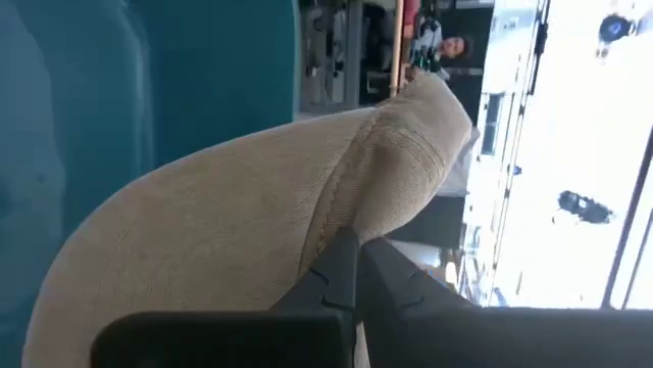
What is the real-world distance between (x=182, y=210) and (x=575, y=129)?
3918mm

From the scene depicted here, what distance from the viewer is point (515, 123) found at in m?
3.431

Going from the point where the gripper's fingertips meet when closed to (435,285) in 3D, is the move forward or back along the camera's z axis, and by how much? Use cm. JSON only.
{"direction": "back", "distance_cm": 4.2}

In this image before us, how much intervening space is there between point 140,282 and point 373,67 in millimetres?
3030

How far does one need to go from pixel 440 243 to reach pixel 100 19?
14.204 feet

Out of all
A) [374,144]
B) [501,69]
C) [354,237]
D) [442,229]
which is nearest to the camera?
[354,237]

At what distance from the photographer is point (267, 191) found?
0.119 m

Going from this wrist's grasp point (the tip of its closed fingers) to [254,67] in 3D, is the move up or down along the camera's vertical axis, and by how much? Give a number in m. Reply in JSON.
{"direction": "up", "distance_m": 0.100}

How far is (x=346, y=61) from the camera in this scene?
2.684 meters

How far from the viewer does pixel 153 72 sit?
0.236m

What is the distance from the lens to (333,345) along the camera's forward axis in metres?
0.036

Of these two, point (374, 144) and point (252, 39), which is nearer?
point (374, 144)

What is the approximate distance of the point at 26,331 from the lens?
186 mm

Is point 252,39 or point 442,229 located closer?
point 252,39

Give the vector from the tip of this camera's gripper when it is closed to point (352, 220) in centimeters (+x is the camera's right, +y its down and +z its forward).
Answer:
(-0.2, -0.7, 0.4)

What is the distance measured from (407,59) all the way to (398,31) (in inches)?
9.89

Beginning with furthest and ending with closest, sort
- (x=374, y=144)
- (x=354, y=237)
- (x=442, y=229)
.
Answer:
(x=442, y=229)
(x=374, y=144)
(x=354, y=237)

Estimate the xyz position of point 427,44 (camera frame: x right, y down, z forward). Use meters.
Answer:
(0.907, -1.278, 2.984)

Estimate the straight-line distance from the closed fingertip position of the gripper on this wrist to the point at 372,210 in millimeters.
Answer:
13

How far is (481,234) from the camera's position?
3.869 meters

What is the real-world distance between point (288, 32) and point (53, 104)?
5.76 inches

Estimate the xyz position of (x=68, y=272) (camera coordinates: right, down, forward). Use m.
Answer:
(-0.085, 0.028, 0.108)

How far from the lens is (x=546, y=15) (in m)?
3.052

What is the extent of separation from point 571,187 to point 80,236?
13.216 feet

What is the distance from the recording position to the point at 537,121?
10.860ft

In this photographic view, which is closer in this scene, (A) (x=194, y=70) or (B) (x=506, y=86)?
(A) (x=194, y=70)

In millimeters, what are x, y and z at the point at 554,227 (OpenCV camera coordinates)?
(2359, 428, 3400)
